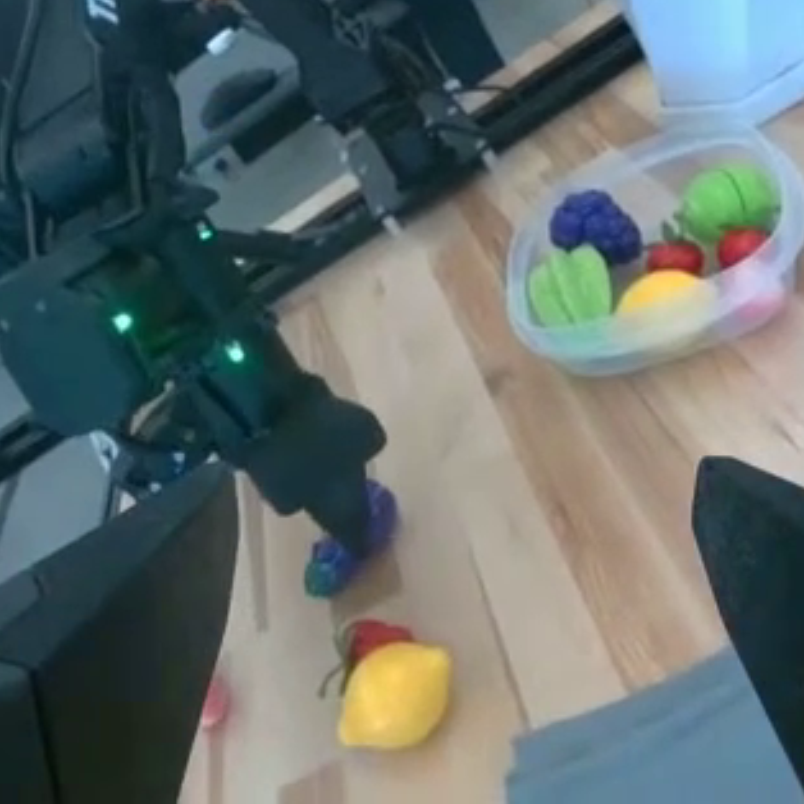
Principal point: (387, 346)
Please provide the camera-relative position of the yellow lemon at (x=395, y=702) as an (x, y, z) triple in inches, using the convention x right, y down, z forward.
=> (0.1, 6.1, 14.2)
